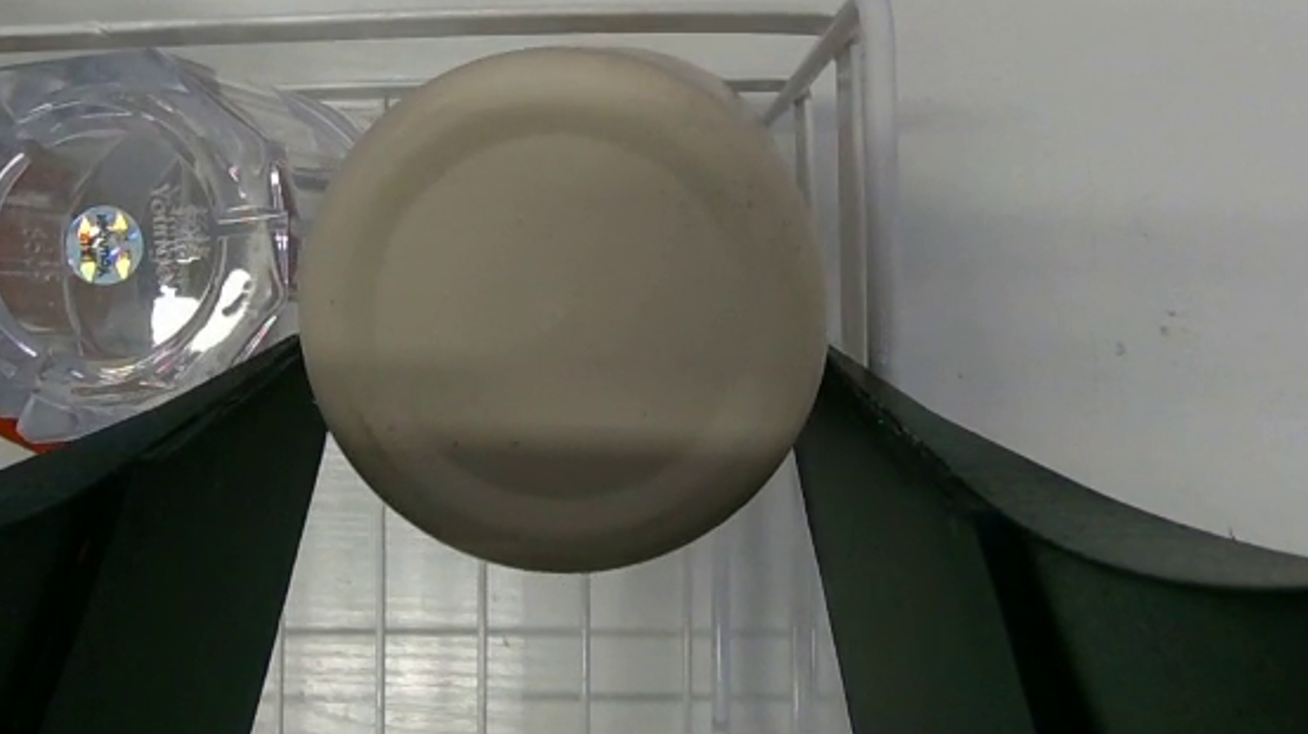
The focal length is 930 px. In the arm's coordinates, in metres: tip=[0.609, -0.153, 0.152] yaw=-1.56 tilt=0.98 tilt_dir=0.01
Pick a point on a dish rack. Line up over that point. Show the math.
Dish rack: pixel (440, 678)
Going straight down, the gripper lands at: (559, 358)
Offset right in the image ≈ -0.040 m
Offset up in the image ≈ -0.099 m
Image right, in the arm's axes = (cos(yaw), sin(yaw)) = (cos(-1.56), sin(-1.56)) = (0.011, -1.000)
Image up, in the arm's axes = (-sin(yaw), cos(yaw)) = (1.000, 0.011)
Move = offset right × image right + offset up × image up = -0.040 × (0.011, -1.000) + (-0.099) × (1.000, 0.011) = (-0.099, 0.039) m
New position = tip + move = (0.609, -0.153) + (-0.099, 0.039) = (0.510, -0.114) m
Length of the move = √((-0.099)² + 0.039²) = 0.106 m
Already lined up (within 0.02 m)? 0.106 ≥ 0.02, so no
